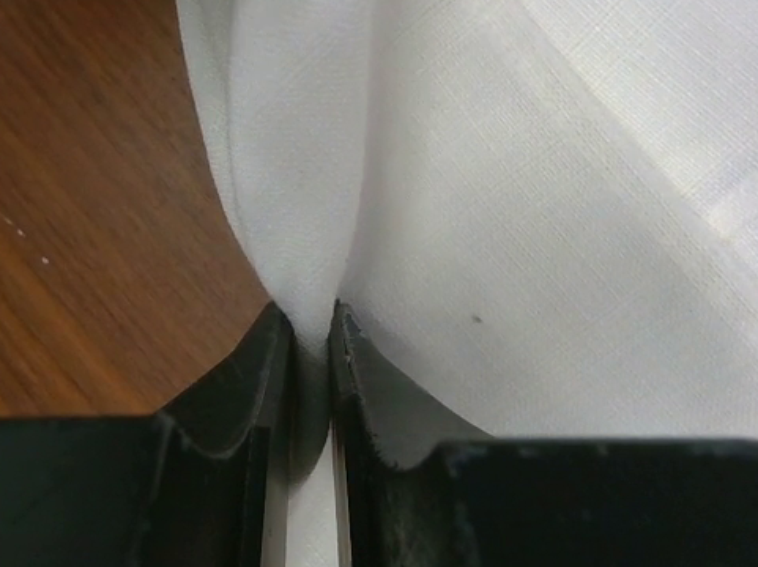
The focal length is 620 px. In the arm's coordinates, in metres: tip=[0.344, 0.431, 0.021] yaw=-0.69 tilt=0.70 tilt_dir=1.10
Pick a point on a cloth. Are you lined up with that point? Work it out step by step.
Cloth: pixel (501, 85)
Going straight down, the gripper lands at: (311, 315)
Gap right in the picture ≈ 0.041 m
Gap up in the picture ≈ 0.053 m
Picture right, in the arm's axes = (cos(yaw), sin(yaw)) = (cos(-0.69), sin(-0.69)) = (0.771, -0.637)
Picture up, in the arm's axes = (-sin(yaw), cos(yaw)) = (0.637, 0.771)
Move = gap right · picture right + gap up · picture up = 0.041 · (0.771, -0.637) + 0.053 · (0.637, 0.771) = (0.065, 0.015) m
New position = tip + move = (0.344, 0.431) + (0.065, 0.015) = (0.409, 0.446) m
Length of the move = √(0.065² + 0.015²) = 0.067 m
Lined up (within 0.02 m)? 0.067 ≥ 0.02, so no
